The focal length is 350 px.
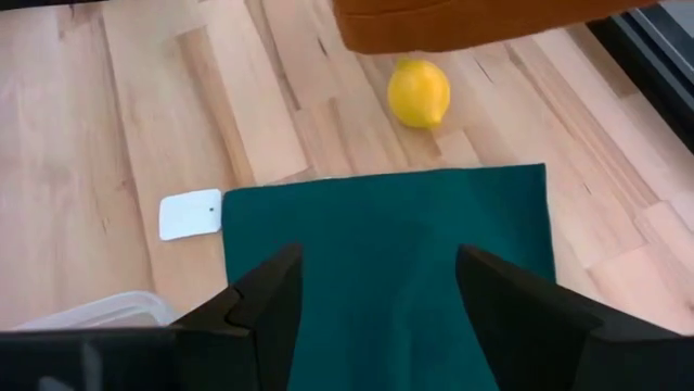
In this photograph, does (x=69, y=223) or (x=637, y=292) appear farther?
(x=69, y=223)

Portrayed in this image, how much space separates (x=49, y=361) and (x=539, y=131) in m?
0.296

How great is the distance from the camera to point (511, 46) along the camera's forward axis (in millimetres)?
290

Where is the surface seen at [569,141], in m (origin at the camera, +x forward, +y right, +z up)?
(0.259, 0.167, 0.043)

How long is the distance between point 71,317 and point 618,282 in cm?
32.6

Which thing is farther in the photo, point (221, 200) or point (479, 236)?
point (221, 200)

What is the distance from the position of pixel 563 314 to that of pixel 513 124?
0.767 ft

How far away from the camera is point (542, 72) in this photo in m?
0.279

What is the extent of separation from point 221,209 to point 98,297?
0.110m

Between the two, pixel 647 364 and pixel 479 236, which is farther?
pixel 479 236

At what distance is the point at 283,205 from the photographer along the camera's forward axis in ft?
0.859

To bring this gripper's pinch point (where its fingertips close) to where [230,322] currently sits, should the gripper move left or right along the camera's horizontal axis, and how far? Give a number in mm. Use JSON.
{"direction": "left", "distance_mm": 30}

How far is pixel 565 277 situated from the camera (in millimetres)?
230

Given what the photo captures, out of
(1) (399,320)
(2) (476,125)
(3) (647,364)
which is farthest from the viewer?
(2) (476,125)

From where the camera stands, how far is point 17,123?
0.318 m

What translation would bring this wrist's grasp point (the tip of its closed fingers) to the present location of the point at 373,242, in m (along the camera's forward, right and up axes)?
(0.134, 0.010, -0.011)

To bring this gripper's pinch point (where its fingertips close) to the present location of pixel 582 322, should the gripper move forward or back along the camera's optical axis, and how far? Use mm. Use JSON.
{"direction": "back", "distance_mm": 47}

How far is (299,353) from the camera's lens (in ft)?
0.747

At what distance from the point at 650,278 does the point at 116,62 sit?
0.459m

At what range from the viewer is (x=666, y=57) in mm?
255

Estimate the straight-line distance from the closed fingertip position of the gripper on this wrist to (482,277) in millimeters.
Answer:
31

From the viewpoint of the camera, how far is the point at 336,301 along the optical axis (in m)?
0.235

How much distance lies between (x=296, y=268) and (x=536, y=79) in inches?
10.77

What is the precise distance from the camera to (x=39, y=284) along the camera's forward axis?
0.876 feet

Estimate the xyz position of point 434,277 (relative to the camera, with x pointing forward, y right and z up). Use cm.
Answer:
(22.6, 5.8, -5.0)

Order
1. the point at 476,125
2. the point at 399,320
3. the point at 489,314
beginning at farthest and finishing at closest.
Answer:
the point at 476,125, the point at 399,320, the point at 489,314

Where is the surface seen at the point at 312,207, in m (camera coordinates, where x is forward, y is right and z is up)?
(0.259, -0.023, -0.006)
